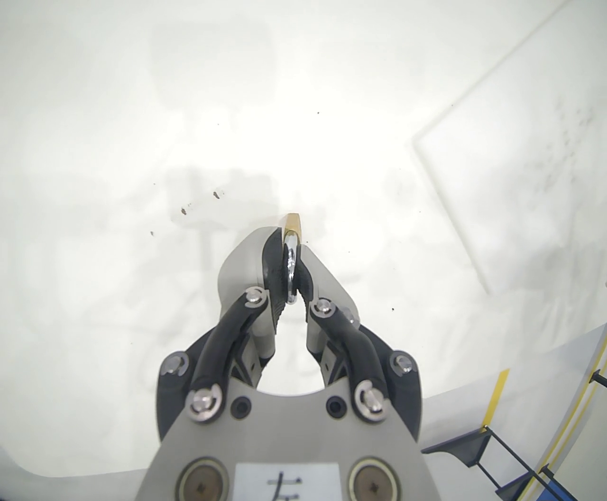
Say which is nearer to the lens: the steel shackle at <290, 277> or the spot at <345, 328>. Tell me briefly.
It looks like the spot at <345, 328> is nearer.
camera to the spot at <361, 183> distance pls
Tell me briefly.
6.7in, roughly.
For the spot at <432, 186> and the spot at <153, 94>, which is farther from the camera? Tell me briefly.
The spot at <432, 186> is the more distant one.
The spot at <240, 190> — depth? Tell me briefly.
Approximately 6.0in.
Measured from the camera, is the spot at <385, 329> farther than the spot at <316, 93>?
Yep
